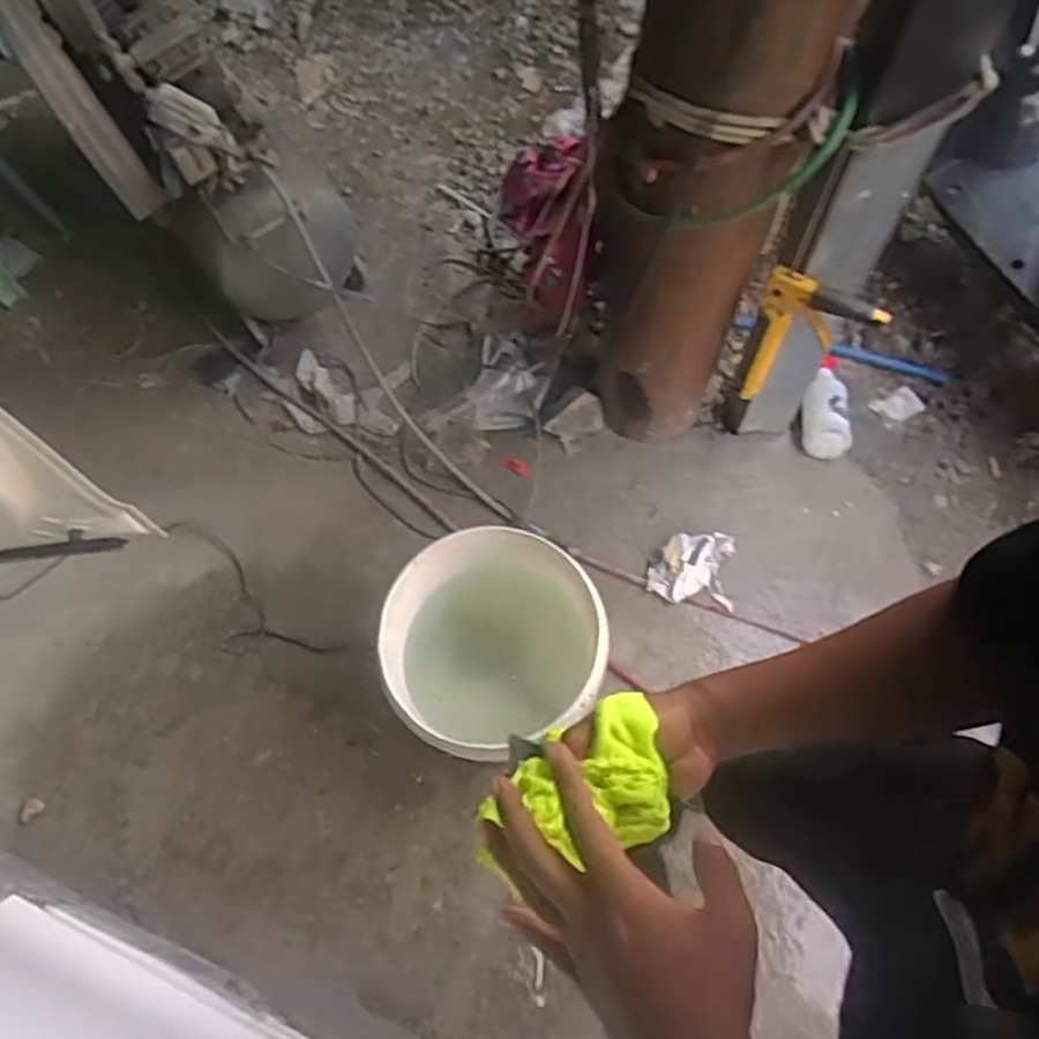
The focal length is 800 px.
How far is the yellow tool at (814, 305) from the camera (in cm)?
125.3
